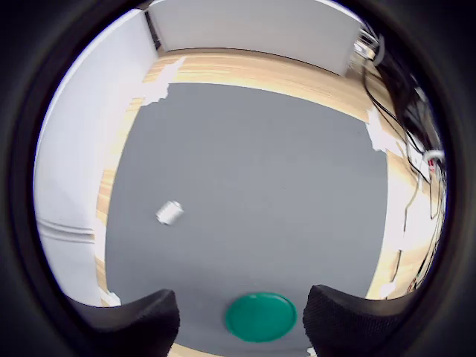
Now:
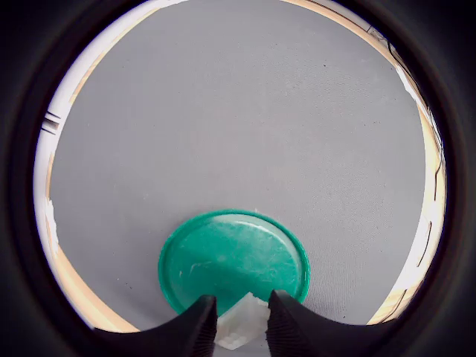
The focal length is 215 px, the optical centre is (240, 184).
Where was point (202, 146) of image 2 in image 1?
[236, 271]
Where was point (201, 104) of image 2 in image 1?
[229, 250]
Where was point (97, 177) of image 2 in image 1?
[173, 288]
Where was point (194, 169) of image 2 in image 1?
[234, 282]
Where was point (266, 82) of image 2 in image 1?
[261, 229]
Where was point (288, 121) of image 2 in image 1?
[276, 250]
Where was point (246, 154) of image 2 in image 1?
[258, 271]
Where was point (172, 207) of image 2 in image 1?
[227, 298]
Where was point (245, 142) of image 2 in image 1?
[256, 266]
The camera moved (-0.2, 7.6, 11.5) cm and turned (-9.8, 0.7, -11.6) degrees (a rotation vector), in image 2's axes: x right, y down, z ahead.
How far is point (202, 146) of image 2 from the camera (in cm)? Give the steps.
Match in image 1: (236, 271)
Lens distortion: too large to triangulate
Depth by eye ≈ 11.2 cm
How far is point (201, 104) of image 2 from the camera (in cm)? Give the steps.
Match in image 1: (229, 250)
Lens distortion: too large to triangulate
Depth by eye ≈ 11.3 cm
